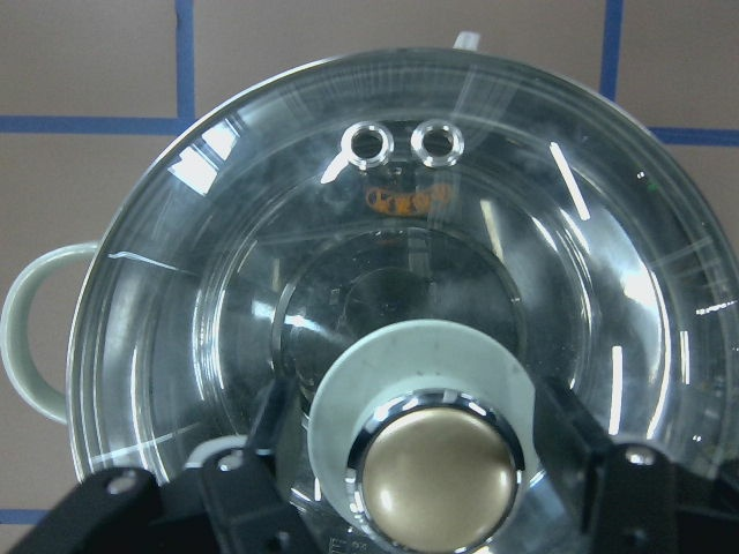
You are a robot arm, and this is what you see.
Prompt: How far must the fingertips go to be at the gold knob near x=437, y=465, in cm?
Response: About 2.9 centimetres from the gold knob near x=437, y=465.

